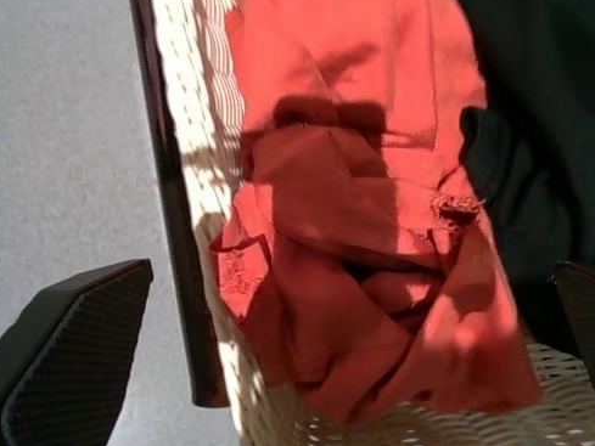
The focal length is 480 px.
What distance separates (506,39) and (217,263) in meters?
0.16

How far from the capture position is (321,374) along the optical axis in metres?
0.21

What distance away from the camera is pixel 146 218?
1.847 ft

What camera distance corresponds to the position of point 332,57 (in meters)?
0.21

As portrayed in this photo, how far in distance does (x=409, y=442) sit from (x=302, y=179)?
14.3 cm

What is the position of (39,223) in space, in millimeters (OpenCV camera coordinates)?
(-308, 0, 569)

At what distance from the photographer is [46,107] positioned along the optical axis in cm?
56.6

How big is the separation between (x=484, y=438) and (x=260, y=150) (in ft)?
0.59

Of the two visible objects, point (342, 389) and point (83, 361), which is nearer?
point (83, 361)

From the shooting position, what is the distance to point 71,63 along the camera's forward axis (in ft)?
1.85

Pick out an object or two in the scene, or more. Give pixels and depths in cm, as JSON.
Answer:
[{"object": "orange-red garment", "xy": [364, 214], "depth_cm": 19.1}]

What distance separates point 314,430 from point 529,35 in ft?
0.68

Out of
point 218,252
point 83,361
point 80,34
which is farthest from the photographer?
point 80,34

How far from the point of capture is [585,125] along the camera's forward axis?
19.9cm

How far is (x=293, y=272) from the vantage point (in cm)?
19.9

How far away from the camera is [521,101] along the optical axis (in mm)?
212

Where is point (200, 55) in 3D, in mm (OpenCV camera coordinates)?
(-38, -66, 188)

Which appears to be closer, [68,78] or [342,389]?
[342,389]
